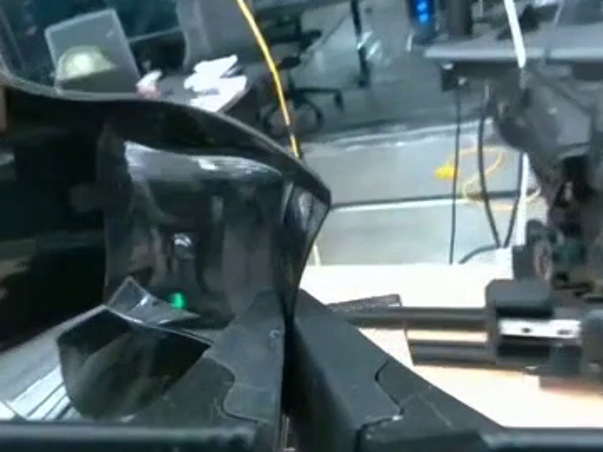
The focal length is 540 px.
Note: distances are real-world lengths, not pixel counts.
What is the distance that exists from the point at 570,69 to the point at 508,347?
0.660m

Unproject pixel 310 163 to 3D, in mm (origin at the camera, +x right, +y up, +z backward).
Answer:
(43, 373, -3251)

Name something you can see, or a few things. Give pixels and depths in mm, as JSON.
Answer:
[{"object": "glossy black mini plate", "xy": [129, 248], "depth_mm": 130}]

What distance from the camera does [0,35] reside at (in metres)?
3.841

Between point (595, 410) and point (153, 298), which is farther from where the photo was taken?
point (595, 410)

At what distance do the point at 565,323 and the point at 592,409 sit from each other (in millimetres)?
196

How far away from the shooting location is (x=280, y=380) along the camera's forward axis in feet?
0.228

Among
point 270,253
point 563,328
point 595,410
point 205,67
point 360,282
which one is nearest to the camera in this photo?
point 270,253

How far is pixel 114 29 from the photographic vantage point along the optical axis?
327.6 centimetres

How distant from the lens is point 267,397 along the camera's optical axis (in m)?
0.063

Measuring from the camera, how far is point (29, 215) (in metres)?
0.128

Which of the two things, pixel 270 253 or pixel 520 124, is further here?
pixel 520 124

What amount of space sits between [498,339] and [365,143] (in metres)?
3.021

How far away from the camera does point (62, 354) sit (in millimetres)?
132

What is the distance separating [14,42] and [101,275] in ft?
14.621

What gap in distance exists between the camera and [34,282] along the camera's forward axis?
13.2 centimetres

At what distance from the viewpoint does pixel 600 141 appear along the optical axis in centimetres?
37.5

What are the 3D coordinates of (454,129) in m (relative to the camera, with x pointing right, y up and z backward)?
(0.849, 0.545, -3.185)
